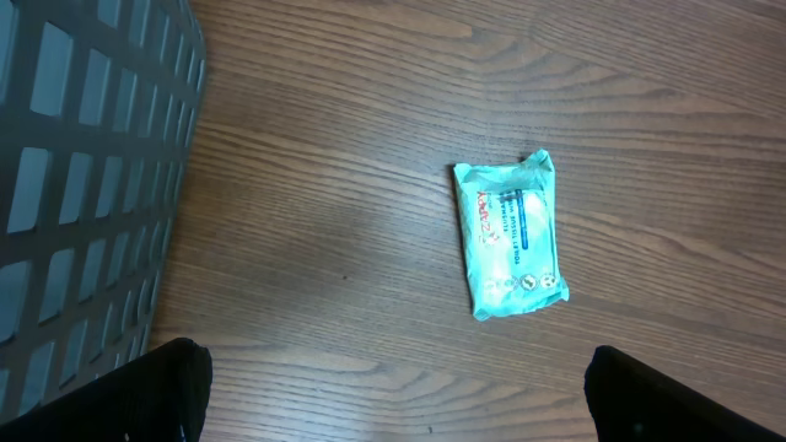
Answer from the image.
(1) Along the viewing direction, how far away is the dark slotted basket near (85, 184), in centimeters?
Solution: roughly 15.0 cm
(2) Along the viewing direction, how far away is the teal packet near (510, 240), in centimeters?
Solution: roughly 30.9 cm
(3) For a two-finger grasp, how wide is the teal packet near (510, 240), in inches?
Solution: roughly 2.9 in
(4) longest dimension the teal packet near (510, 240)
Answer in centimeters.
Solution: roughly 12.1 cm
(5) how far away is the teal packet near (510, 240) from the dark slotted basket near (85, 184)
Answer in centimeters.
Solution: roughly 26.2 cm
